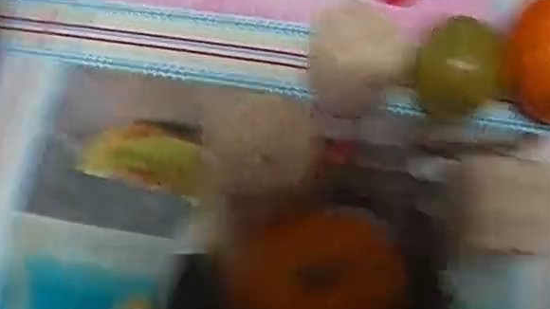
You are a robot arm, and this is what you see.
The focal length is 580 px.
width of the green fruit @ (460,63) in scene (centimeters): 2.2
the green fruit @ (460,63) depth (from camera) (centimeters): 13.6
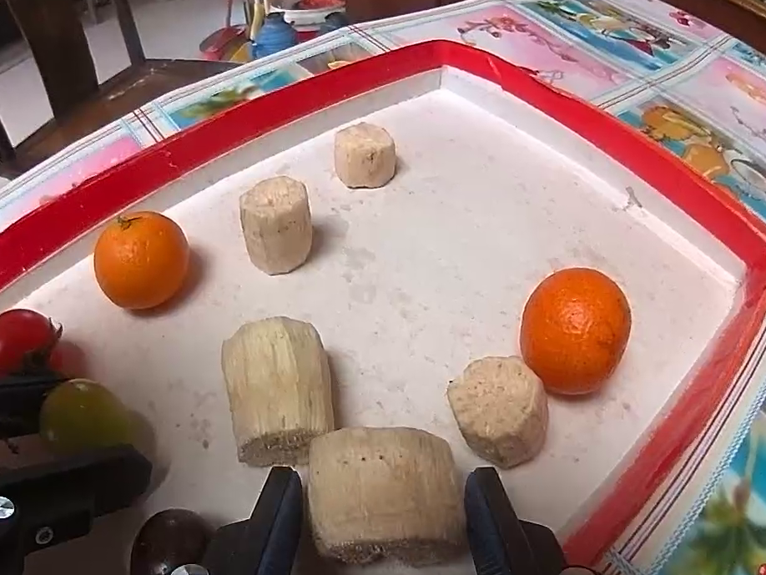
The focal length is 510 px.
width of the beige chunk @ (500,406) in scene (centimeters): 2.3
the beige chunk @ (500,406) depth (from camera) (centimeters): 12.0
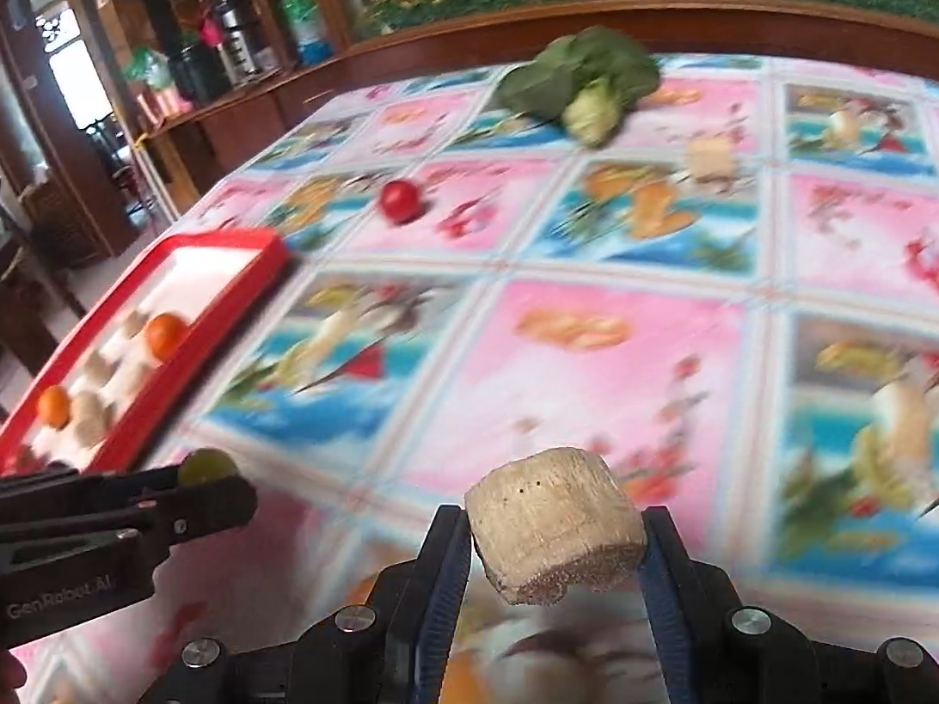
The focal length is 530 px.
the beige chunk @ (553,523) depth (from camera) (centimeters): 10.4
